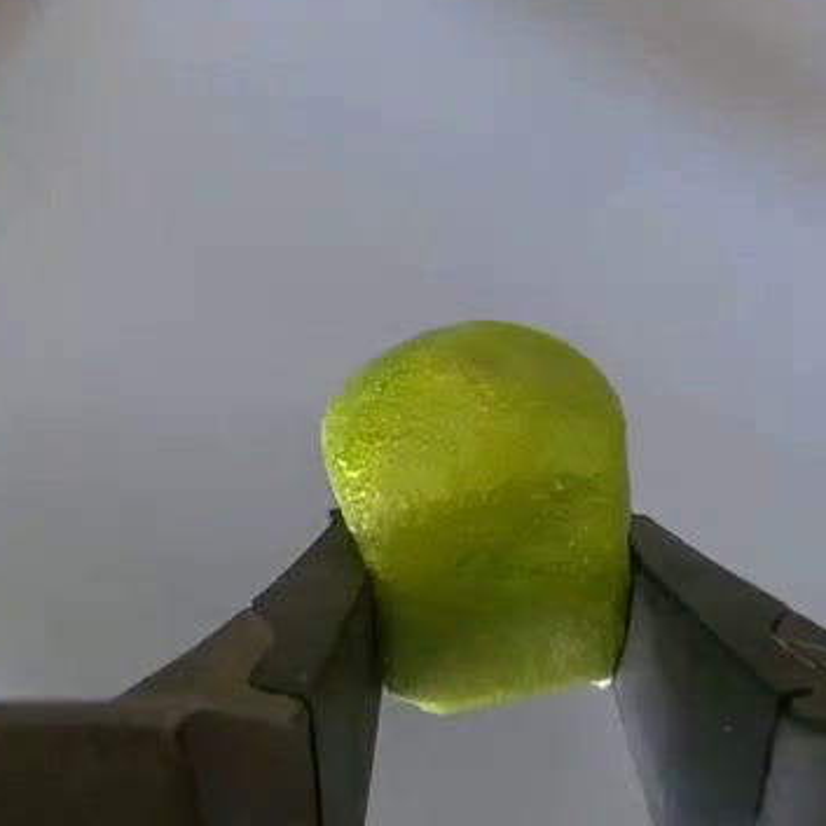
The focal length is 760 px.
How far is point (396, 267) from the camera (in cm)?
25.0
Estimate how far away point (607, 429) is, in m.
0.091
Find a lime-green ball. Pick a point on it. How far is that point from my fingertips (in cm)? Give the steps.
Where the fingertips would meet: pixel (495, 545), depth ≈ 11.0 cm
Lime-green ball: pixel (473, 429), depth ≈ 8.7 cm
Forward = object depth − fingertip depth = 8.7 − 11.0 = -2.3 cm
Right of the fingertips ≈ -0.5 cm
Down from the fingertips ≈ -1.7 cm
Total distance = √(forward² + right² + down²) = √((-2.3)² + (-0.5)² + (-1.7)²) = 2.9 cm
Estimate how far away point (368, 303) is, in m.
0.247
